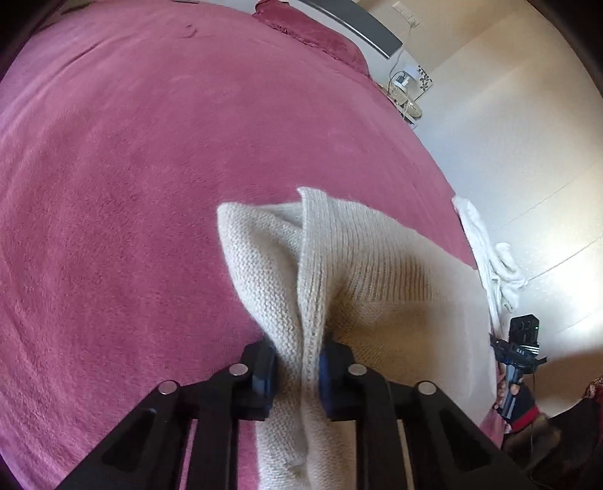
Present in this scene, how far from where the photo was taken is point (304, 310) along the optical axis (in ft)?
0.349

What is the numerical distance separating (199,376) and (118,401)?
0.144ft

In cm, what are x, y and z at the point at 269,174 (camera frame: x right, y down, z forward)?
(-2.1, -7.2, 17.5)

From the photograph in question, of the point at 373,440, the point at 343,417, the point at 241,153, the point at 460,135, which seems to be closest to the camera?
the point at 373,440

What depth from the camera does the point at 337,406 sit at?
0.068m

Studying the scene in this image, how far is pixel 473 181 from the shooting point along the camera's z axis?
3.773 feet

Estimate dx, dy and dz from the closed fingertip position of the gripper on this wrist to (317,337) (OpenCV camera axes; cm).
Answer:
(1.0, -0.3, -3.0)

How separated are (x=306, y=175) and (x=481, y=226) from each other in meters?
0.645

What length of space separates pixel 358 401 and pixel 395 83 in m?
1.961

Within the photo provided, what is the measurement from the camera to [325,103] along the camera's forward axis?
0.334m

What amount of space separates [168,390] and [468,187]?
5.695 ft

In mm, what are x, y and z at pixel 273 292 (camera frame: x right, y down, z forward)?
(-11, 13, 107)

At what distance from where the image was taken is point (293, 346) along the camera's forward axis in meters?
0.098

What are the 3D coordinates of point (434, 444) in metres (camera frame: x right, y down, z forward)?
(0.038, 0.050, 0.042)

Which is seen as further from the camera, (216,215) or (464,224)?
(464,224)

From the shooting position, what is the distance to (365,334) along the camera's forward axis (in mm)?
140

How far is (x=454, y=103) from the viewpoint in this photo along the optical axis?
45.13 inches

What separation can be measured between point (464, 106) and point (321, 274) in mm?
1959

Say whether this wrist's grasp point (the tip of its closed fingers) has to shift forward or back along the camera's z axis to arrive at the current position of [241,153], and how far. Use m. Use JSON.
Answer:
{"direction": "forward", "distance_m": 0.036}

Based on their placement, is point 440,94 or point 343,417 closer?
point 343,417

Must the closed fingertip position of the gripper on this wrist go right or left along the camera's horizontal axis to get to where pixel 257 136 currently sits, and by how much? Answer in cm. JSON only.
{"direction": "left", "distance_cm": 3.5}

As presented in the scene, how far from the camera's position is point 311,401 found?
90 millimetres

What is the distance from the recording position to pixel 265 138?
193 mm

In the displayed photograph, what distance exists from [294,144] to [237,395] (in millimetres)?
223

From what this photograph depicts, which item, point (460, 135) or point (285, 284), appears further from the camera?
point (460, 135)

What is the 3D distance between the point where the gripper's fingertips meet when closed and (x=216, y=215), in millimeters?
81

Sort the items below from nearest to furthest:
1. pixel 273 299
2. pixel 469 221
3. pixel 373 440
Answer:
pixel 373 440, pixel 273 299, pixel 469 221
